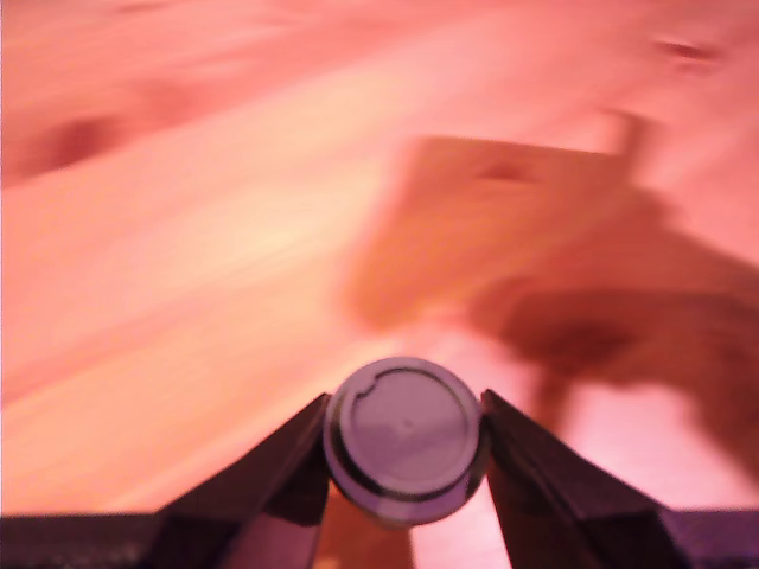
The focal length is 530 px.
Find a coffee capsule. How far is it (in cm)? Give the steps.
Position in the image: (403, 440)
Endpoints: (387, 358), (422, 524)
Apparent size = √((422 - 387)² + (524 - 358)²) = 170 px
Real size ≈ 3.3 cm
Distance = focal length × real size / apparent size = 530 × 3.3 / 170 = 10.3 cm
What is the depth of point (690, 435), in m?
0.185
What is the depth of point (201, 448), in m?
0.172
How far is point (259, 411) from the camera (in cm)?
17.9
